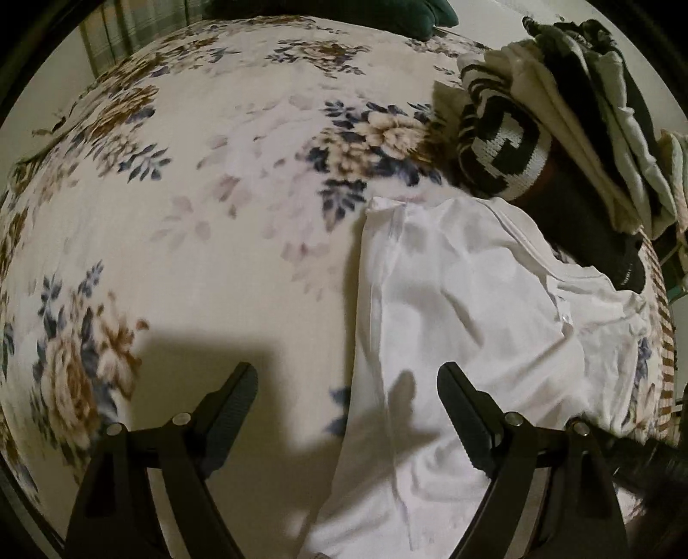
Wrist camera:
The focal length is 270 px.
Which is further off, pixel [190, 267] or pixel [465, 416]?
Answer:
pixel [190, 267]
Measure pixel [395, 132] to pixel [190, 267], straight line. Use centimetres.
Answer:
23.2
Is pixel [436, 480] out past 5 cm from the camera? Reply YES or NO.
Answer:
YES
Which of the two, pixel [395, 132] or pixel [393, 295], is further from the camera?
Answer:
pixel [395, 132]
